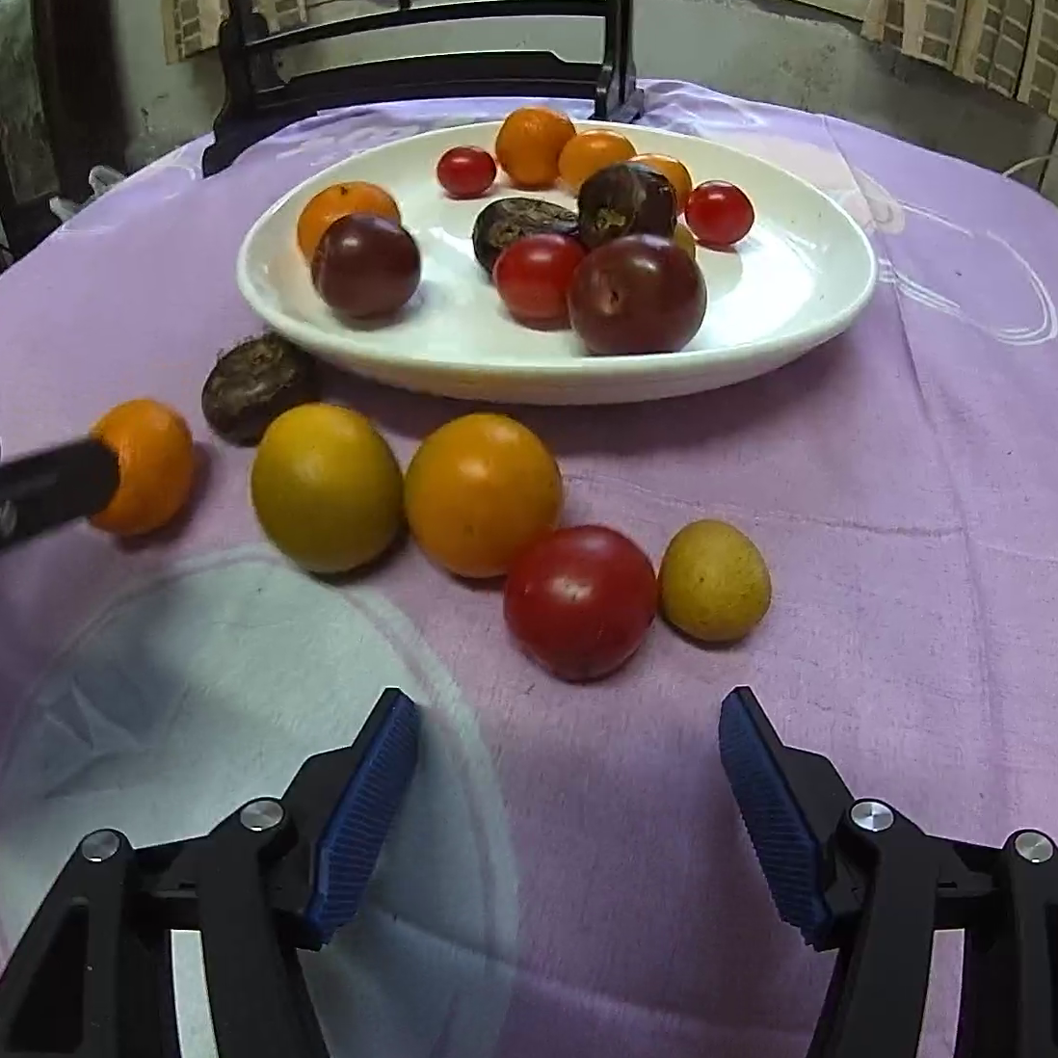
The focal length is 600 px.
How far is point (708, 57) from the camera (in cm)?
71.5
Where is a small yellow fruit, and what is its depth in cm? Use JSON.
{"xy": [714, 581], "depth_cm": 12.1}
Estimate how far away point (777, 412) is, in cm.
18.0
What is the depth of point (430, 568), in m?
0.145
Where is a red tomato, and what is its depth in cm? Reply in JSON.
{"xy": [579, 600], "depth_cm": 11.4}
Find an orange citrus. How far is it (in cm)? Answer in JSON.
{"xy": [483, 494], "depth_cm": 12.3}
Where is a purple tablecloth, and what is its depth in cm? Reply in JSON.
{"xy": [1001, 567], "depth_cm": 14.4}
